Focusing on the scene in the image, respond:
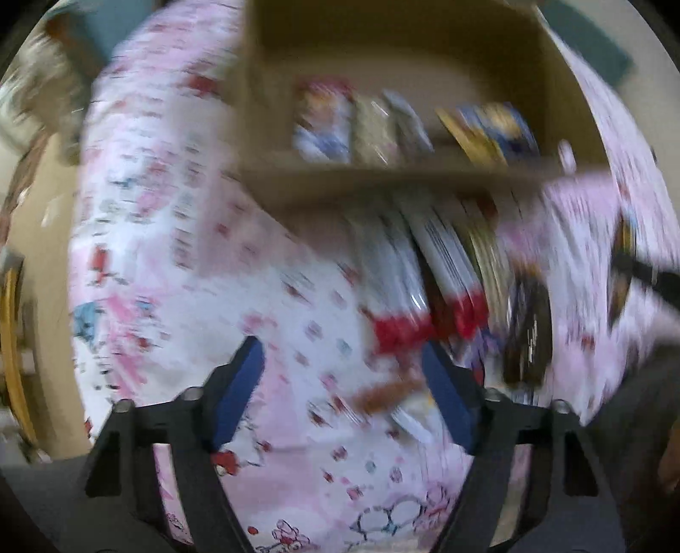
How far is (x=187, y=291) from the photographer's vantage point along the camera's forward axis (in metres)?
0.157

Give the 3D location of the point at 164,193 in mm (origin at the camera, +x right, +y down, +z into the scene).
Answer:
(-144, -68, 172)

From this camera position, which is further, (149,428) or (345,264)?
(345,264)

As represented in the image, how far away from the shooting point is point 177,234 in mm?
163

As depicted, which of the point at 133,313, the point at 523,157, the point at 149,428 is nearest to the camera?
the point at 149,428

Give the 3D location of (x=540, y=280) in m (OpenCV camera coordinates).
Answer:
(0.162, 0.004, 0.167)

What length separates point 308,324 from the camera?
0.163 meters

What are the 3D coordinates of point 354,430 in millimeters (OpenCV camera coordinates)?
(9, 97, 146)

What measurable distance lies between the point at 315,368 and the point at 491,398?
11.0 cm

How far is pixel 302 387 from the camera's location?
5.99 inches

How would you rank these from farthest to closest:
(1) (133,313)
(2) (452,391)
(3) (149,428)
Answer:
(1) (133,313) → (2) (452,391) → (3) (149,428)

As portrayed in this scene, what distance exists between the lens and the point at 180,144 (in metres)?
0.184

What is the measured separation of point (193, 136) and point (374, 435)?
278 millimetres

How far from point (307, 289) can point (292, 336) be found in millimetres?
32

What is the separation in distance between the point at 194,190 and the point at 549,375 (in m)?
0.330

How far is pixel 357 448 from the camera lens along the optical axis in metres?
0.141

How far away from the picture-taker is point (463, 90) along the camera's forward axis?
196mm

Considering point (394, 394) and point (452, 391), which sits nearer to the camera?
point (452, 391)

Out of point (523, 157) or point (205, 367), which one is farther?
point (523, 157)

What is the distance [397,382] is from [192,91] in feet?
1.095

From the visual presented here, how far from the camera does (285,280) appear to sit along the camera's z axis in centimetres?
16.8

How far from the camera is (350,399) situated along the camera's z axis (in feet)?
0.501

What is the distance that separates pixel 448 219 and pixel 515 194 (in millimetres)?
98
